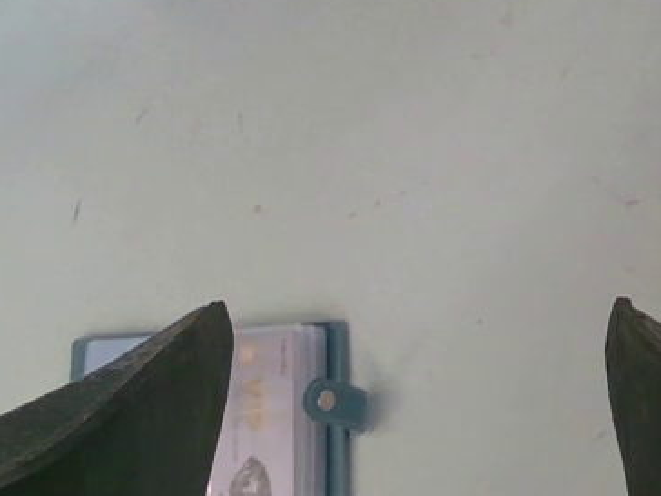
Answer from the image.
closest between the point at (x=407, y=166) and the point at (x=59, y=49): the point at (x=407, y=166)
distance the point at (x=266, y=162) to the point at (x=656, y=133): 9.0 in
distance camera to the point at (x=491, y=273): 16.6 in
the point at (x=59, y=49) → the point at (x=407, y=166) length: 10.0 in
depth of the point at (x=162, y=104): 20.0 in
depth of the point at (x=266, y=162): 18.7 in
camera range to the point at (x=656, y=133): 16.5 in
